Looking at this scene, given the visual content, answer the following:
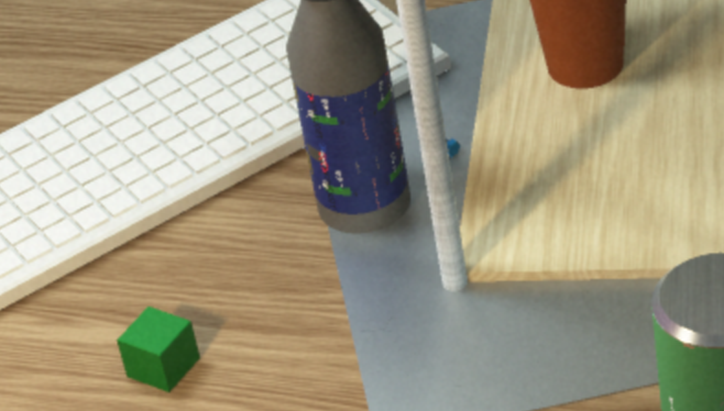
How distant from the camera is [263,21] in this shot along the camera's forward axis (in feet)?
5.346

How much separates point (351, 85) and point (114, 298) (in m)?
0.190

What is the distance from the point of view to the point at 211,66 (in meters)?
1.600

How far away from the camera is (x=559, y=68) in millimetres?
1544

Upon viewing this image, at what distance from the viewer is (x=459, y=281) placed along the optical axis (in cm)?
143.7

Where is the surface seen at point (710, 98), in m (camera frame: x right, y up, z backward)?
(0.208, 0.064, -1.526)

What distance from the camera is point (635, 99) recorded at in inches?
60.41

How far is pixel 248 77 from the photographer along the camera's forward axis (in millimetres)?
1587

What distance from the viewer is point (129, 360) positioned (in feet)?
4.644

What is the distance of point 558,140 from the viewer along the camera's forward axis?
1.516 metres

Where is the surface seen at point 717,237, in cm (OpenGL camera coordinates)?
(19.9, -1.8, -143.3)

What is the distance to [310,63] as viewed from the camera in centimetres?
141.4

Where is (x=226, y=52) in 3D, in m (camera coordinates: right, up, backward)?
(-0.085, 0.096, -1.615)
